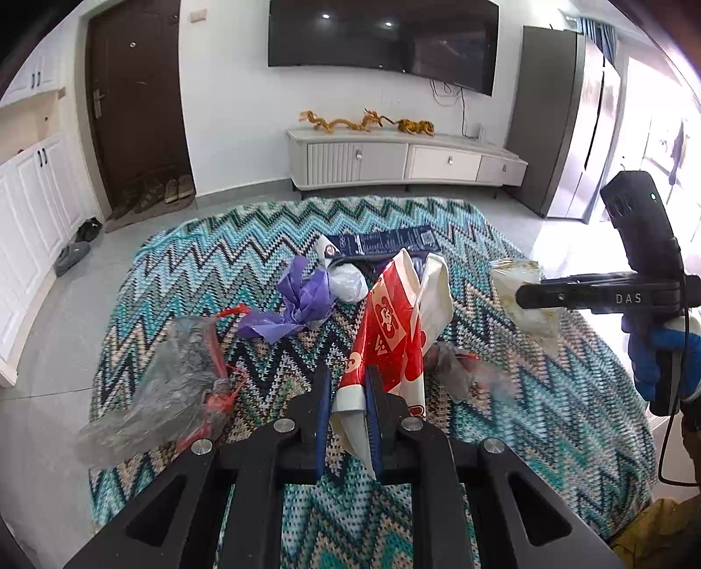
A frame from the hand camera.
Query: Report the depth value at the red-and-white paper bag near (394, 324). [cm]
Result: 13.9 centimetres
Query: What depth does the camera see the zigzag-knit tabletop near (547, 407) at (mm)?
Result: 190 millimetres
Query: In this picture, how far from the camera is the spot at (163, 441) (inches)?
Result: 5.9 inches
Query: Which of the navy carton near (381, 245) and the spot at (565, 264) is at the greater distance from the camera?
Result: the spot at (565, 264)
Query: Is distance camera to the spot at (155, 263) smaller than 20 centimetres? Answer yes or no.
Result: no
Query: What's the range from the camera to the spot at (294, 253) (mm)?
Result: 329 millimetres
